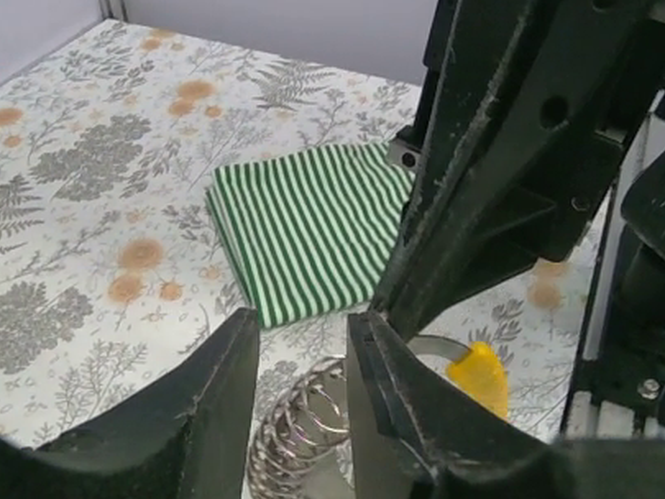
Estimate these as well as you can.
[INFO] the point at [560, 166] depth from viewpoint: 20.4 cm
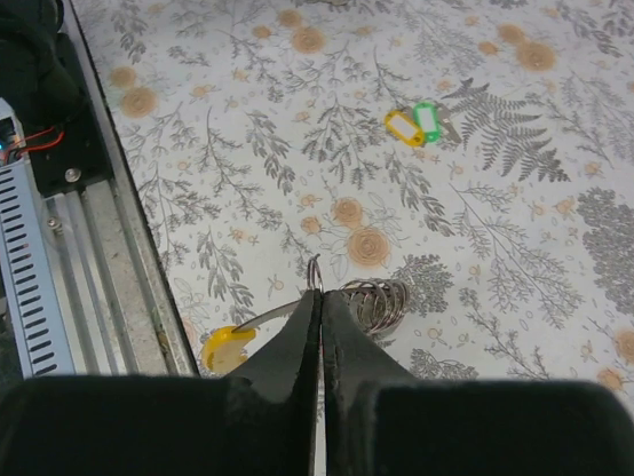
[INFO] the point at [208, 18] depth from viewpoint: 52.8 cm
